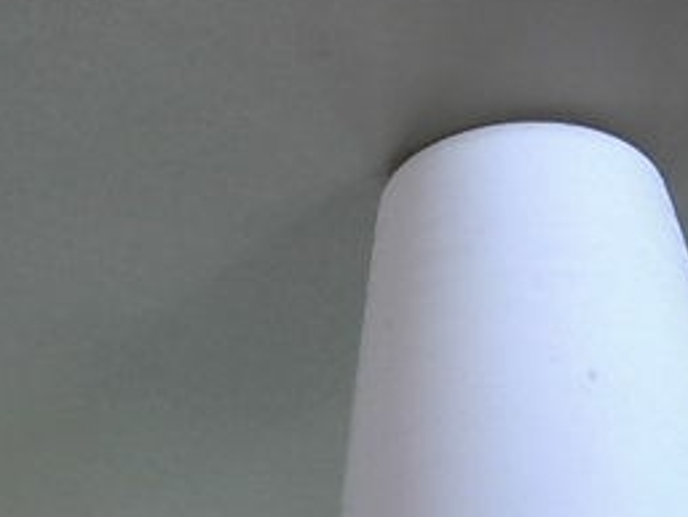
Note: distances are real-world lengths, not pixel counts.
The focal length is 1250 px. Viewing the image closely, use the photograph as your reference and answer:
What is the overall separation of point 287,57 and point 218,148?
34mm

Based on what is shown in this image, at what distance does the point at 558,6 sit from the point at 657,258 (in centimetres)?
4.7

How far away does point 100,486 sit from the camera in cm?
43.3

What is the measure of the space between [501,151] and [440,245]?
2.2 cm

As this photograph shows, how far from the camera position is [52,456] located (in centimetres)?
40.6

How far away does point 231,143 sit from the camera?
0.802 feet

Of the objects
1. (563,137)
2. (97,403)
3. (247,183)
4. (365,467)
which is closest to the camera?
(365,467)

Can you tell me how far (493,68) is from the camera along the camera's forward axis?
22.3cm

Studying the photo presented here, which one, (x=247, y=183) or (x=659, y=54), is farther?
(x=247, y=183)

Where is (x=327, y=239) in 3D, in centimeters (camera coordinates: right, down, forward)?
(-0.4, -0.4, 27.9)

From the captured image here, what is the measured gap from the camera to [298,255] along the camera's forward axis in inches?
11.27

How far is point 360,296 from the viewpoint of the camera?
304mm

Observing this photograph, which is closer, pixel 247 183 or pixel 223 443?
pixel 247 183

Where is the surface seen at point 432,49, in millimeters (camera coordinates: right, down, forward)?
(16, -37, 218)

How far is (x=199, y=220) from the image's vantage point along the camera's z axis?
271mm

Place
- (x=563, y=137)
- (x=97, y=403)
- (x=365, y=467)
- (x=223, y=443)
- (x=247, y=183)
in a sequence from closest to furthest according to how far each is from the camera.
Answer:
1. (x=365, y=467)
2. (x=563, y=137)
3. (x=247, y=183)
4. (x=97, y=403)
5. (x=223, y=443)

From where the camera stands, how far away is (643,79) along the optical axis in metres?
0.226

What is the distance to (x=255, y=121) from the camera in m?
0.238

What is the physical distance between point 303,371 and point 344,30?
0.489 ft

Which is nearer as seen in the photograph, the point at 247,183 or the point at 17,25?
the point at 17,25

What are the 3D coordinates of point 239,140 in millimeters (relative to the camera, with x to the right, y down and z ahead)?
(-21, -23, 243)

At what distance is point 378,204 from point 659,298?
0.236 ft
